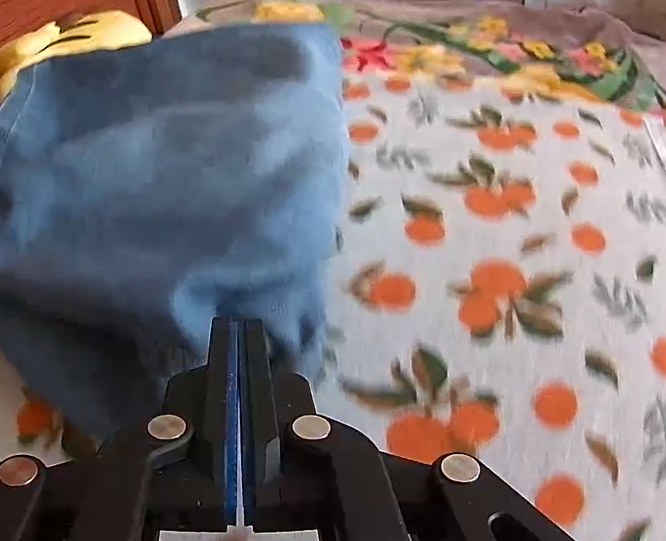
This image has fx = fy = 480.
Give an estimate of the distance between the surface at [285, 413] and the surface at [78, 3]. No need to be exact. 121 centimeters
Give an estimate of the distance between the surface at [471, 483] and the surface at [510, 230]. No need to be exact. 23 centimeters
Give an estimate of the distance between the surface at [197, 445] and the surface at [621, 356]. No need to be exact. 22 centimeters
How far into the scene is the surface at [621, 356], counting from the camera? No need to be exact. 22 centimeters
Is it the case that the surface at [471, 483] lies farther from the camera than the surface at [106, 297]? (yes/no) no
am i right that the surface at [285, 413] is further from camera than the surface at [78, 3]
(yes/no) no
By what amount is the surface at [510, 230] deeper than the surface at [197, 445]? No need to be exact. 20 centimeters
